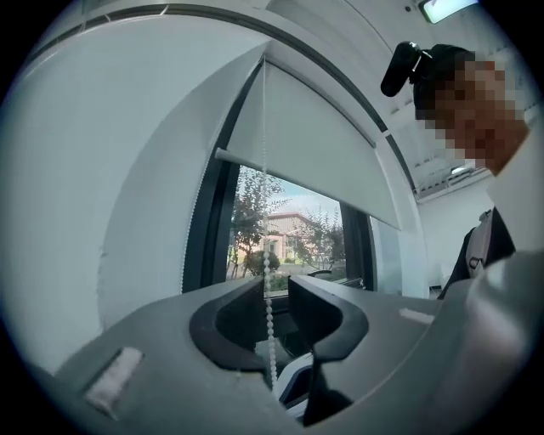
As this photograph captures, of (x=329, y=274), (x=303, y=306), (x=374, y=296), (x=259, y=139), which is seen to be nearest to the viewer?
(x=374, y=296)

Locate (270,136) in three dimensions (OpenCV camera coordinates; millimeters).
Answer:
(-6, -218, 320)

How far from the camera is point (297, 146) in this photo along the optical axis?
360 millimetres

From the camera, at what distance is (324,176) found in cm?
38.0

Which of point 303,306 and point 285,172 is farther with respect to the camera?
point 285,172

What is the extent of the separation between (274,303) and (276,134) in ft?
1.55

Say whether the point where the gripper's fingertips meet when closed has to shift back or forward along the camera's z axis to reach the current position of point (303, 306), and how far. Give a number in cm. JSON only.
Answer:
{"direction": "back", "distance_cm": 2.6}

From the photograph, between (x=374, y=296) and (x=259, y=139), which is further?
(x=259, y=139)

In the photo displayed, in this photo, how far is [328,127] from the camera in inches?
20.56

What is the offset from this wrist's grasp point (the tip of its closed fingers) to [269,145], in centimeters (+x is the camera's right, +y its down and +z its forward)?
(-1.8, -23.3, 19.6)

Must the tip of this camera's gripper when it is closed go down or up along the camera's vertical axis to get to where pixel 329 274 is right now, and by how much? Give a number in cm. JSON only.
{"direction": "down", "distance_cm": 19.4}

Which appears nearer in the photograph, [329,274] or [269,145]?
[269,145]

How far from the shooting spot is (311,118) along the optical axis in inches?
18.54

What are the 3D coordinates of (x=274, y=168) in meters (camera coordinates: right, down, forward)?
(0.003, -0.110, 0.291)

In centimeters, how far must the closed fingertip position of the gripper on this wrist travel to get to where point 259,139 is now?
31.3

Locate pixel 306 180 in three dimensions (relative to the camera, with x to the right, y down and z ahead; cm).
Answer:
(9.0, -9.4, 33.3)

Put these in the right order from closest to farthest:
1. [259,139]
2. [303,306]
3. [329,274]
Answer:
1. [303,306]
2. [259,139]
3. [329,274]

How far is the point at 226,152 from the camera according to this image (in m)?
0.24

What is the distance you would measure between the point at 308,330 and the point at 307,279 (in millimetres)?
39

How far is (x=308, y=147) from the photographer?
38.7 centimetres

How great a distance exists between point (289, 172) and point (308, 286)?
0.28 m

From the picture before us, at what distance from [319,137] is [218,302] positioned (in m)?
0.57

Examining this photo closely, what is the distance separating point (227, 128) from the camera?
271mm

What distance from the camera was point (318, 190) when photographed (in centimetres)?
34.8

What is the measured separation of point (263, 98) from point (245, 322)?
1.878ft

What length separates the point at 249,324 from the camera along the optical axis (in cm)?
7.5

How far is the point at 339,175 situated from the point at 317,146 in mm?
133
